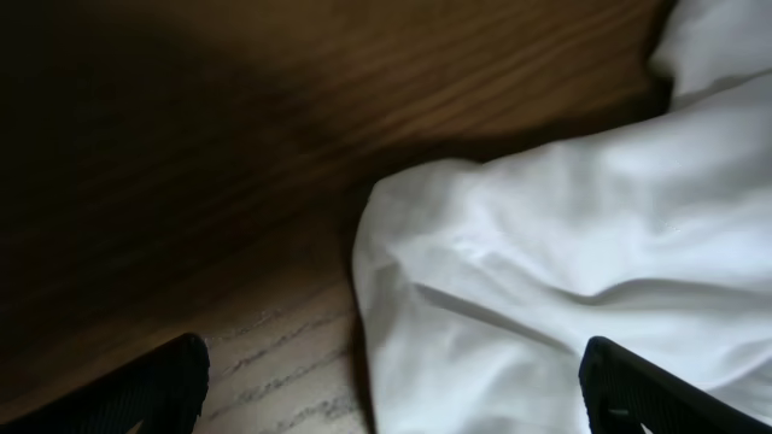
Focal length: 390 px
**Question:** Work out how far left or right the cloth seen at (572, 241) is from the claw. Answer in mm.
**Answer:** 78 millimeters right

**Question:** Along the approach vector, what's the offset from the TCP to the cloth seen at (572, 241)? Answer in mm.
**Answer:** 74 millimeters

